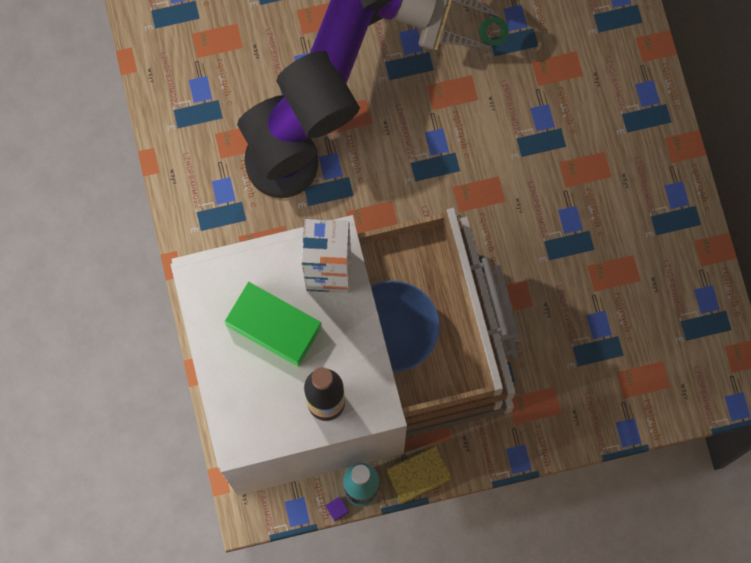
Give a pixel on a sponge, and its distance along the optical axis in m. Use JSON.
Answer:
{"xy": [418, 475], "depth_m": 3.144}

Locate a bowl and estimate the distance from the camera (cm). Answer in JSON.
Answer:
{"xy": [406, 323], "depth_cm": 297.5}

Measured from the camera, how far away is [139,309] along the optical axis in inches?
155.84

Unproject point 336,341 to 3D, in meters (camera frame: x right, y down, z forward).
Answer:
(-0.062, 0.096, 2.893)

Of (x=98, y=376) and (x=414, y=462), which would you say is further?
(x=98, y=376)

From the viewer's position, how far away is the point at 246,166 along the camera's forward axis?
3278 mm

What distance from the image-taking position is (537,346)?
323.7 centimetres

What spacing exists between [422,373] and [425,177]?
0.487m

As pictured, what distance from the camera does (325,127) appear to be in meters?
3.050

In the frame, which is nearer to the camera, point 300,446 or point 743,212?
point 300,446

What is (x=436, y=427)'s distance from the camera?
3.154 metres

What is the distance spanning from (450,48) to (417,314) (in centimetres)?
63.0

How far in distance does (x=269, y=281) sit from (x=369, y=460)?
43.7cm

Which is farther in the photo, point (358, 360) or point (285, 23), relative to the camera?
point (285, 23)

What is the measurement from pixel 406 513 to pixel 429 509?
0.049 meters

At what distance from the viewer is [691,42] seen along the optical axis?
323.4 centimetres

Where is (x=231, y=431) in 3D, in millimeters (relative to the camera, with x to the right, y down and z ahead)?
(-228, 237, 2861)

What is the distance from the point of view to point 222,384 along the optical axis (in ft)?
9.440

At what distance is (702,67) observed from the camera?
10.513 ft
